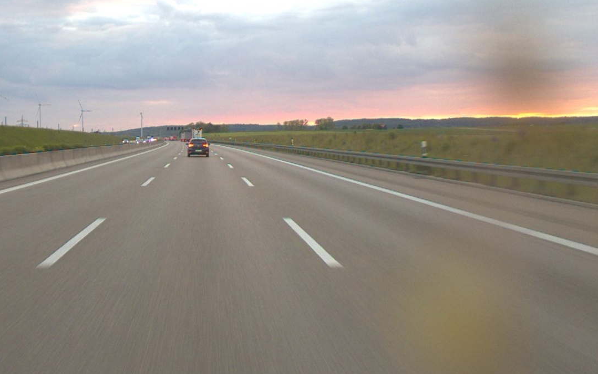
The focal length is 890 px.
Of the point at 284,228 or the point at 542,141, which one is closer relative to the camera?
the point at 284,228

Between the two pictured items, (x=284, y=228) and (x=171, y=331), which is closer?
(x=171, y=331)

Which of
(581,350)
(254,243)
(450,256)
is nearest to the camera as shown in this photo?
(581,350)

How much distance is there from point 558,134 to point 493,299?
83.2ft

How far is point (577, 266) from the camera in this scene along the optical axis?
1099cm

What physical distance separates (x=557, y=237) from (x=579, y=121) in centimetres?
1877

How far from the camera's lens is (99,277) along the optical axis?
31.5 feet

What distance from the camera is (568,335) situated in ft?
23.7

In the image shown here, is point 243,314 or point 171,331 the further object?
point 243,314

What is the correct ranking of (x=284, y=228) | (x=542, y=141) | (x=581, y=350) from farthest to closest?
(x=542, y=141) → (x=284, y=228) → (x=581, y=350)

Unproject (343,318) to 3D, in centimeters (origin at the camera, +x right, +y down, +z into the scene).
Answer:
(37, 105, 762)

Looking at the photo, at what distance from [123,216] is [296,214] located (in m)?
3.35

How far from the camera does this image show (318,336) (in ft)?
22.7

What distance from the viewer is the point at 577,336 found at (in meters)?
7.22

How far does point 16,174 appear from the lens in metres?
30.9

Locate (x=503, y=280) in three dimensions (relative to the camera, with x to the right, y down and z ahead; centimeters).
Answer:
(217, 94, 982)

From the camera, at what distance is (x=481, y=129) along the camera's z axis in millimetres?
43729

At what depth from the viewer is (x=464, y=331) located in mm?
7283

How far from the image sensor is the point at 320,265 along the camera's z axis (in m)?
10.6

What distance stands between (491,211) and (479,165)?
10901 millimetres

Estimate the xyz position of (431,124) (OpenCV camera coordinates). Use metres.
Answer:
(7.67, -3.47, 52.54)

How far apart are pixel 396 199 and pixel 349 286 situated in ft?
42.5

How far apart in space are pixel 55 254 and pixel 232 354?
5650 mm
